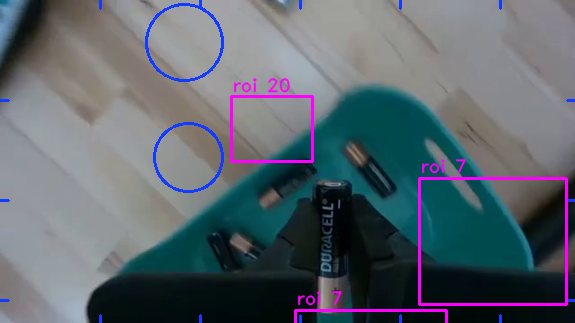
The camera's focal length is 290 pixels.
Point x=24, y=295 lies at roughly 255 mm from the camera.
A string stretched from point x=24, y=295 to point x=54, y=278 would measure 33 mm.
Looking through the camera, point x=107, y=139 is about 240 mm away.
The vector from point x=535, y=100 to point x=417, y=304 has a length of 246 mm.
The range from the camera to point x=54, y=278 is 252 mm.
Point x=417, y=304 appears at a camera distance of 37 mm.
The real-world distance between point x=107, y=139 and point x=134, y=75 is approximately 58 mm.
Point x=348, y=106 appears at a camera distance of 167 mm.
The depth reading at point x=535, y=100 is 210 mm.
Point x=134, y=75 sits 235 mm from the camera.
